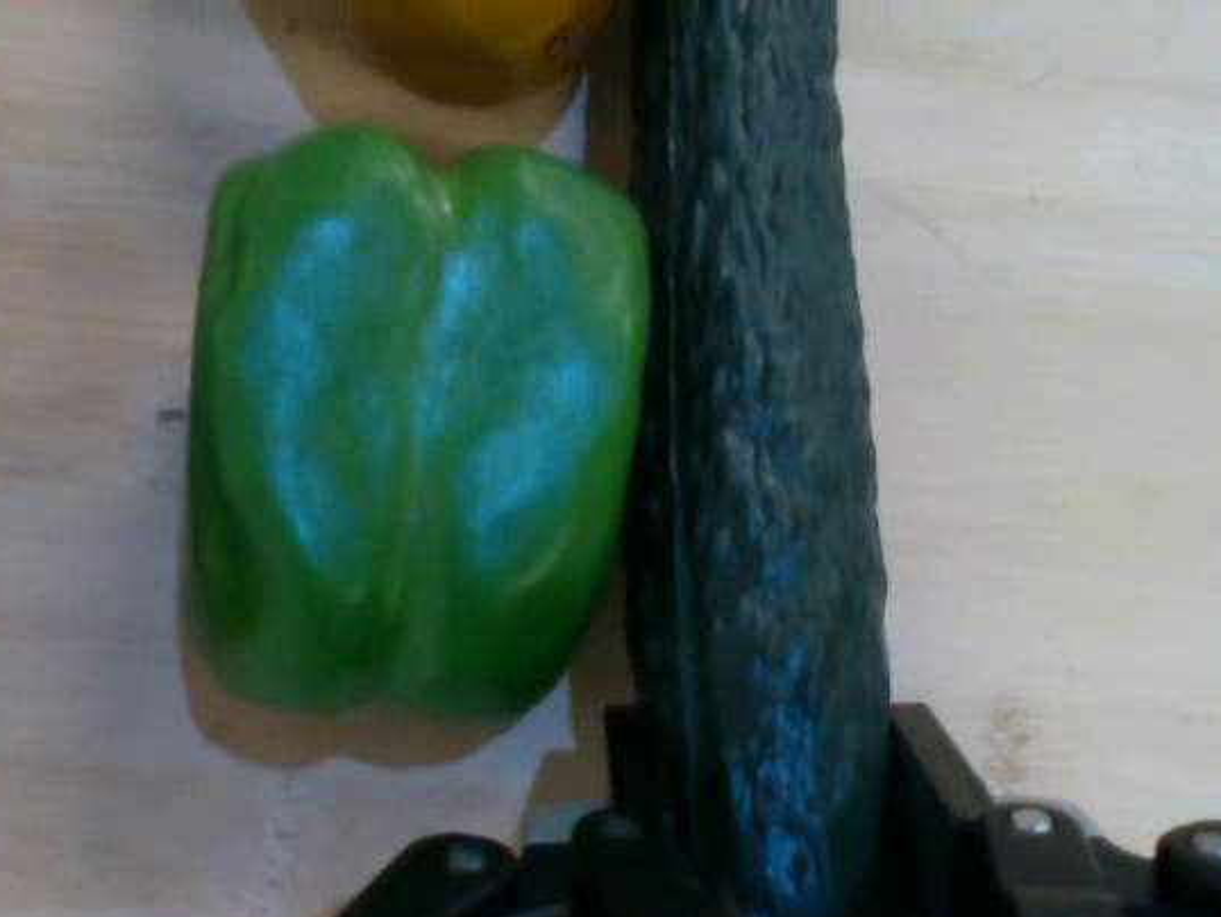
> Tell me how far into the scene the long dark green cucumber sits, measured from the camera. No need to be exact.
Around 7 in
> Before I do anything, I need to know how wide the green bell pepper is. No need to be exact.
Around 2 in
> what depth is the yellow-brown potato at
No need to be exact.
Around 9 in
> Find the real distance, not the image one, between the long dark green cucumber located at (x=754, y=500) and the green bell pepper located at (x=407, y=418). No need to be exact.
Around 2 in
